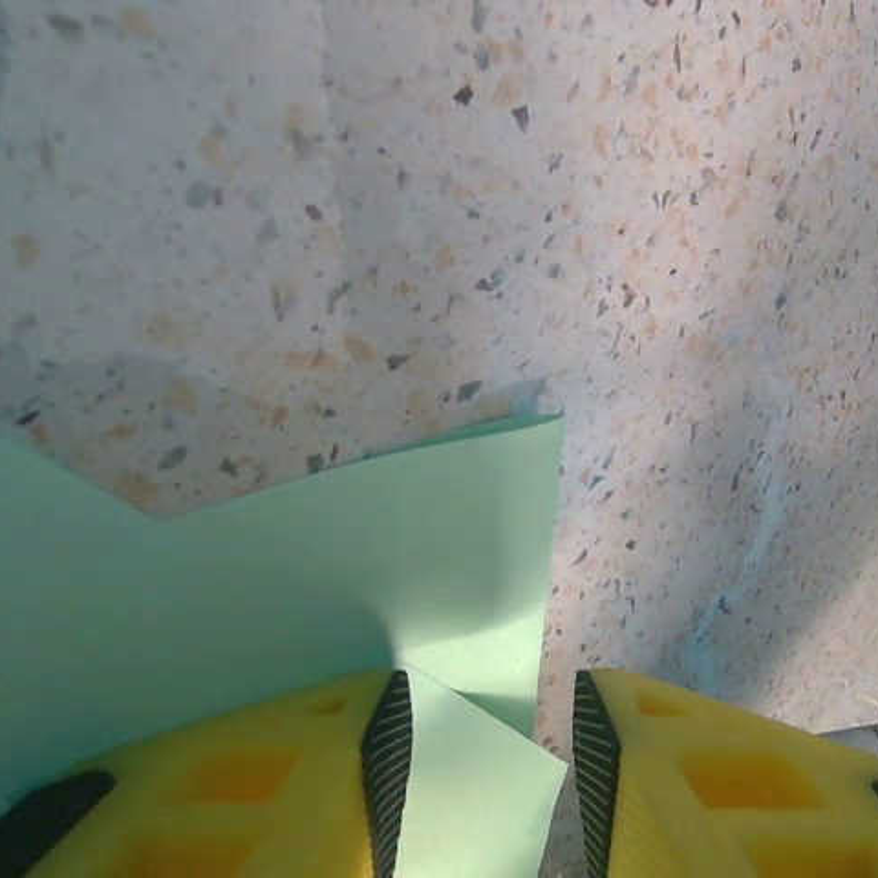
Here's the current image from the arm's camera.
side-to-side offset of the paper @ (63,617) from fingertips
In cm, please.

3.7 left

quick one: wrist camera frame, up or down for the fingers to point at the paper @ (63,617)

up

